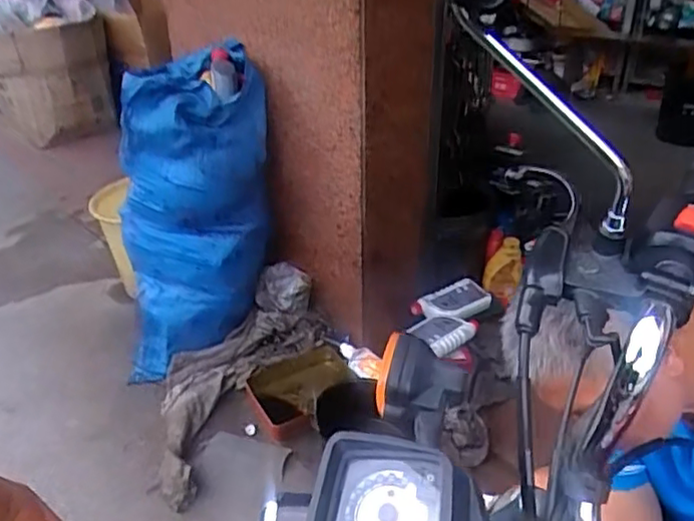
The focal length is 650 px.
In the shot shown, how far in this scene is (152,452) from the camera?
1.628 meters

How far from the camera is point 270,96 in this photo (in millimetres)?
1694

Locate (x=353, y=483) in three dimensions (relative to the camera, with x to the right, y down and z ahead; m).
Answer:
(0.004, 0.149, 0.433)

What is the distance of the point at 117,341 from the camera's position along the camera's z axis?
1.915 m

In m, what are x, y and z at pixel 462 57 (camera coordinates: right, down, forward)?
(0.371, -0.650, 2.081)

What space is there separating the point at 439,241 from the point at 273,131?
23.01 inches

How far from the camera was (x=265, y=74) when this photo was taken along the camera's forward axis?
1.678 metres

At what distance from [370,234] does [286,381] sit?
1.543 feet

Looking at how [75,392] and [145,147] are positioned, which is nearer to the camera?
[145,147]

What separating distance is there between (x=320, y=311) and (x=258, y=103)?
617mm

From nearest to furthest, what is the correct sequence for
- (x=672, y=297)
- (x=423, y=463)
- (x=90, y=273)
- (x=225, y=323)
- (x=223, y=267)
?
(x=672, y=297) < (x=423, y=463) < (x=223, y=267) < (x=225, y=323) < (x=90, y=273)

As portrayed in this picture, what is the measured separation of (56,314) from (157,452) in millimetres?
645

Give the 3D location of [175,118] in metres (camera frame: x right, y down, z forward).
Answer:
(-0.398, -0.329, 1.505)

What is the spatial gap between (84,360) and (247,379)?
0.495 m

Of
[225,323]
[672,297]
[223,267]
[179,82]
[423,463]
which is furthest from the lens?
[225,323]

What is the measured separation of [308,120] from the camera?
5.258 feet

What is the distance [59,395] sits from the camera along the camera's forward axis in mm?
1817

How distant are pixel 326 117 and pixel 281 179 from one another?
287 mm

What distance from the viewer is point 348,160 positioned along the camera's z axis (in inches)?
62.29

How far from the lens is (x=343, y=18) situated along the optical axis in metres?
1.341

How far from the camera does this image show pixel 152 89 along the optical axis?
148.8 centimetres

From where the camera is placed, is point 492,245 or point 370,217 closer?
point 370,217

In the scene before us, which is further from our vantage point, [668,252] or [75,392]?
[75,392]
